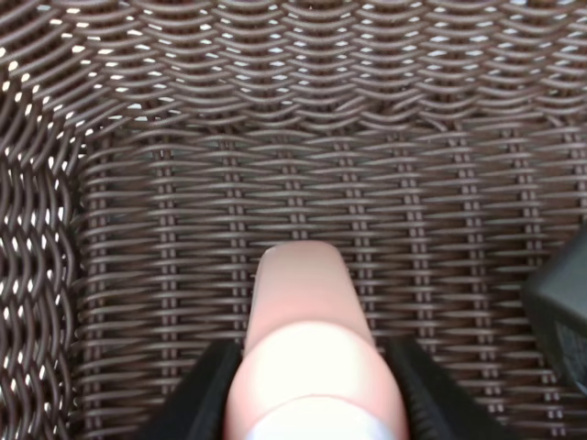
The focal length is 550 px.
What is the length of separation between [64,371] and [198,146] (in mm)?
89

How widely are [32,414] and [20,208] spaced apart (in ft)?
0.206

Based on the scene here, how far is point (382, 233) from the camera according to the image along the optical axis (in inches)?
7.92

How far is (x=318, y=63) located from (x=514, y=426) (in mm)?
139

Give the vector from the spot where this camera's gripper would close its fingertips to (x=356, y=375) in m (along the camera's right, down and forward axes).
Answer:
(0.006, -0.005, -0.032)

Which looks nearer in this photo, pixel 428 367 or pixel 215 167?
pixel 428 367

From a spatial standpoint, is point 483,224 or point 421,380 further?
point 483,224

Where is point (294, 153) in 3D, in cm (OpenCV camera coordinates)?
(-0.1, -2.6, 20.5)

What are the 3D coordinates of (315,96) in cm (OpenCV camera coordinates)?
(0.6, -4.4, 19.4)

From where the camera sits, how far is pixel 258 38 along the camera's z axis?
17.0 centimetres

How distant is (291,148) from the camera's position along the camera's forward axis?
20.5 centimetres

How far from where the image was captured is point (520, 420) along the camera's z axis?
0.192m

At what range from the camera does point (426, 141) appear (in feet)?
0.678

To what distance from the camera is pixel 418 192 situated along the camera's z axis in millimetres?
203

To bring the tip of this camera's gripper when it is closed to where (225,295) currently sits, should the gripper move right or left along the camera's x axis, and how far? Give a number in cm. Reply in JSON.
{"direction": "left", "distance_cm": 2.9}

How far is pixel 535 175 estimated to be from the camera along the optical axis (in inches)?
8.06

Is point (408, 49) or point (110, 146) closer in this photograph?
point (408, 49)

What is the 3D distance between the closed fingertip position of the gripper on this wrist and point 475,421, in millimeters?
44

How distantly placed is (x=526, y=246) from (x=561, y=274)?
0.049 m

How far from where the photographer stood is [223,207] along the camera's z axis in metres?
0.202

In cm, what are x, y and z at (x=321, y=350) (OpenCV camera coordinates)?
(0.4, 2.2, 9.5)

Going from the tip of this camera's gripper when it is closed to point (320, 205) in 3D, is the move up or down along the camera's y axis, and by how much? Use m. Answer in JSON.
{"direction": "up", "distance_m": 0.037}

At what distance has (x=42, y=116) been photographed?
0.177m

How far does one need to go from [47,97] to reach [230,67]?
5.8cm

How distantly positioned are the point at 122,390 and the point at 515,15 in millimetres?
172

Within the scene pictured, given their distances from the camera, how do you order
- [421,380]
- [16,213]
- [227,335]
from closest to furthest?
[421,380] < [16,213] < [227,335]

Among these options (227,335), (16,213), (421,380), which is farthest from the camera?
(227,335)
